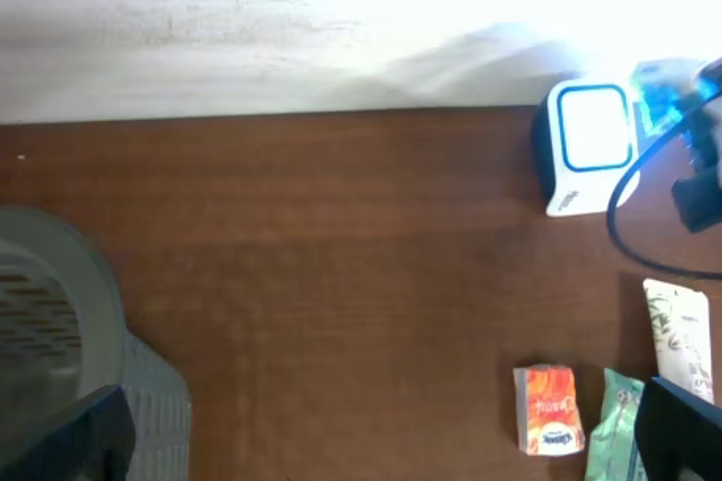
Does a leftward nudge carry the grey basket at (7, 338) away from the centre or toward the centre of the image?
Away from the centre.
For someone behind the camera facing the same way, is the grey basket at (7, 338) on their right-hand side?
No.
